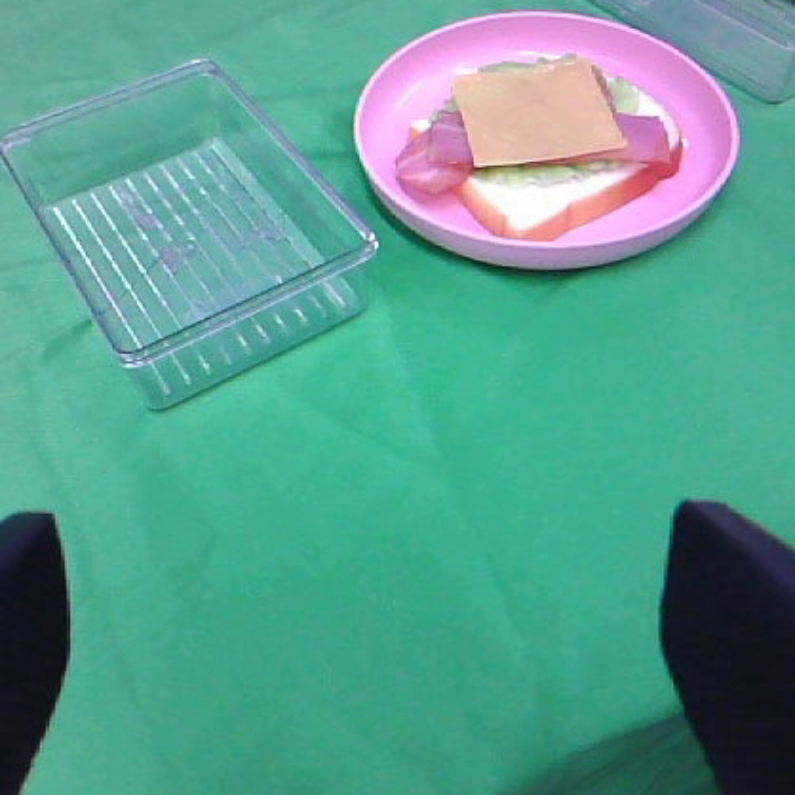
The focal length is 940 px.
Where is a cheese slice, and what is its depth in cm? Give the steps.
Position in the image: (544, 111)
Edge pixels: (464, 123), (609, 102)
Span in the image = √((609 − 464)² + (123 − 102)²) = 147 px
Actual span ≈ 8.1 cm
Distance from the camera = focal length × actual span ÷ span in the image = 940 × 8.1 ÷ 147 = 51.8 cm
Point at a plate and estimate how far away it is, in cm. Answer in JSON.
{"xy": [409, 82], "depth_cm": 57.6}
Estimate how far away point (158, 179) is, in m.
0.556
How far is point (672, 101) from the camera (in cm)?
55.6
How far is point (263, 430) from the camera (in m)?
0.435
